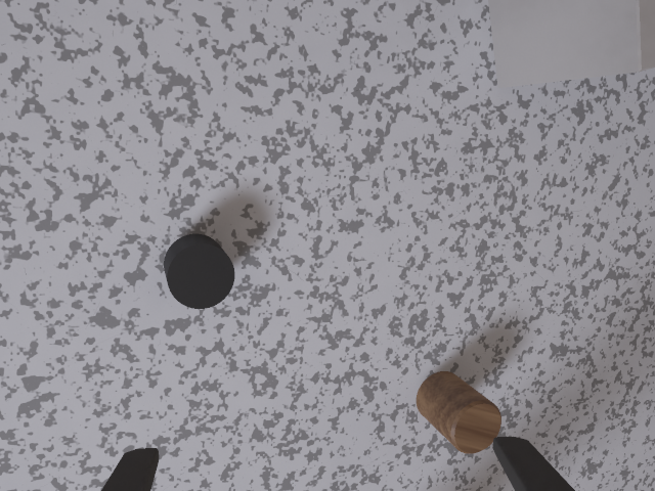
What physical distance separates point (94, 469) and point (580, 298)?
329 mm

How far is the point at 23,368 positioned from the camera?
0.251m

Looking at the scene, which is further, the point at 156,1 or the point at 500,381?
the point at 500,381

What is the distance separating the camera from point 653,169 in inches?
14.64

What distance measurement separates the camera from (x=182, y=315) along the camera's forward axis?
0.903 ft

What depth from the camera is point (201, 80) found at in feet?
0.833

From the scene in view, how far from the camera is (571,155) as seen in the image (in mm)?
345

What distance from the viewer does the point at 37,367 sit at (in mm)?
254

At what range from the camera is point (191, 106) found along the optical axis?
255mm

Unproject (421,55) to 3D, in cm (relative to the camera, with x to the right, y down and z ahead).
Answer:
(5.1, -10.5, 29.3)

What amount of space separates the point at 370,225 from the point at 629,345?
0.234 meters

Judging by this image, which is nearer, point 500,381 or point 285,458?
point 285,458

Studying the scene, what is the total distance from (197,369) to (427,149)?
18.2cm

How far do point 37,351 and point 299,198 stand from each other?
157 millimetres

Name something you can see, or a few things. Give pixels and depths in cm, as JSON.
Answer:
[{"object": "cylinder", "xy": [459, 412], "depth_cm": 30.4}, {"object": "cap", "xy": [199, 271], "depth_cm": 24.7}]

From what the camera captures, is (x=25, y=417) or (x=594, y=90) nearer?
(x=25, y=417)

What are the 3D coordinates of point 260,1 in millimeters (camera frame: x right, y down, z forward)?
(-34, -121, 256)

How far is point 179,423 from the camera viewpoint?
28.7cm
